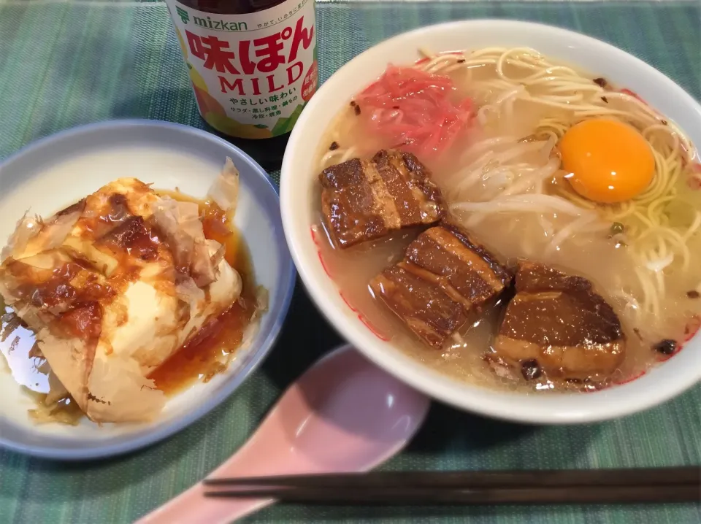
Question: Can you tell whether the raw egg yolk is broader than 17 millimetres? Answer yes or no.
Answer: Yes.

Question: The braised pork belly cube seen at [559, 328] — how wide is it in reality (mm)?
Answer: 45

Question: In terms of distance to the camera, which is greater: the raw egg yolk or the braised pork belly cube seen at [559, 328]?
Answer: raw egg yolk

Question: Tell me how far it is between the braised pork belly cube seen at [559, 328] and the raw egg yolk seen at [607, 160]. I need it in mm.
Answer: 81

